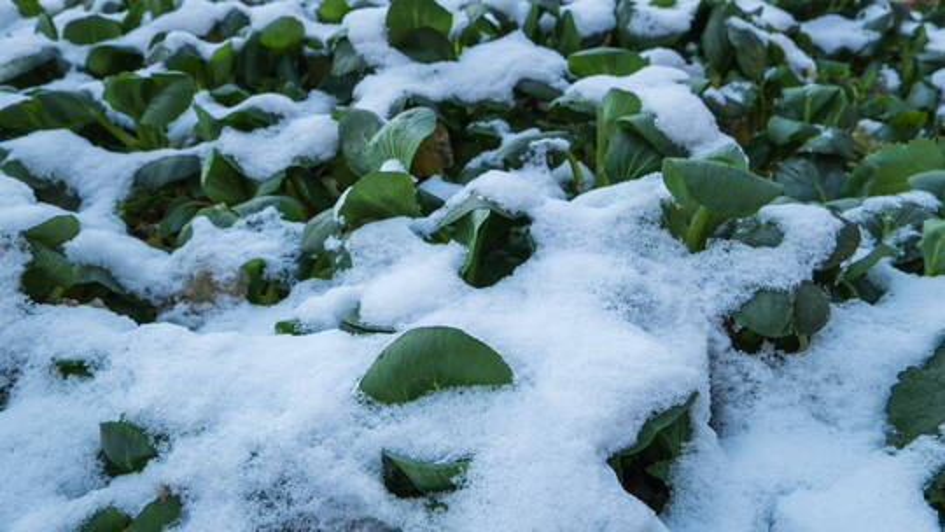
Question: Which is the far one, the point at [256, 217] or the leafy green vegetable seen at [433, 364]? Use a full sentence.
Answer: Between the point at [256, 217] and the leafy green vegetable seen at [433, 364], the one lying at greater depth is the point at [256, 217].

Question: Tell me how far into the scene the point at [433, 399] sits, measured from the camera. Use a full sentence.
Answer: The z-distance from the camera to the point at [433, 399] is 0.721 meters.

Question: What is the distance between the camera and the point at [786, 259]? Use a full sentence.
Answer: The distance from the camera to the point at [786, 259] is 0.821 meters.

